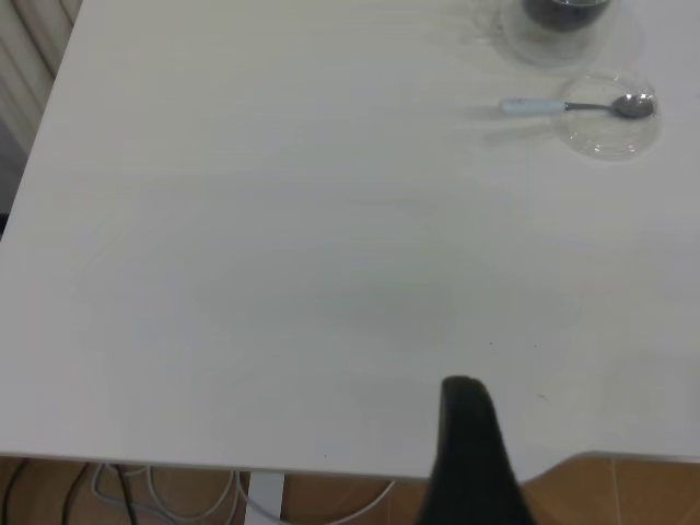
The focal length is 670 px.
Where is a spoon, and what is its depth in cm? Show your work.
Position in the image: (630, 106)
Edge pixels: (500, 106), (653, 106)
Apparent size = 653 − 500 = 153 px
Physical size ≈ 12.7 cm
Distance = focal length × physical size ÷ apparent size = 670 × 12.7 ÷ 153 = 55.6 cm
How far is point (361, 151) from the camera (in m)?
0.556
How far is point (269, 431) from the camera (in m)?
0.459
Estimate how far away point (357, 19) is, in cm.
61.7
